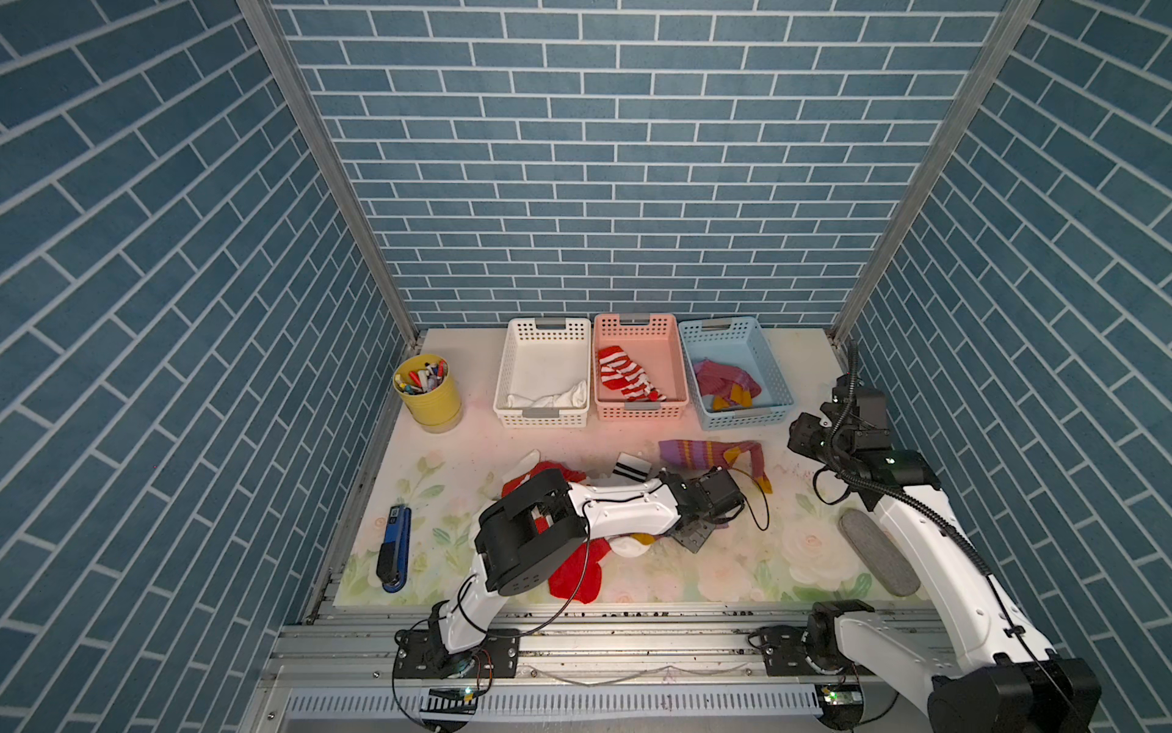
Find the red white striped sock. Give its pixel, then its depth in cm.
(625, 374), 107.2 cm
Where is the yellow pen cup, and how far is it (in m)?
(423, 382), 0.965 m
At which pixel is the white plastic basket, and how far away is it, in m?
(541, 379), 1.139 m
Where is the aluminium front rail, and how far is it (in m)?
(579, 670), 0.741 m
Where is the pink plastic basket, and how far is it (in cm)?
(639, 375), 107.4 cm
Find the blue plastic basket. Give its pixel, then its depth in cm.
(737, 382), 103.7 cm
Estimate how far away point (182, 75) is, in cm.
60.1
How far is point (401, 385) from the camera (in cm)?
93.8
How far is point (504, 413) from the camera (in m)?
0.998
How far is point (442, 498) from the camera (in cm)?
94.4
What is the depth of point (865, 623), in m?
0.618
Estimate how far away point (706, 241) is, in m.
1.050
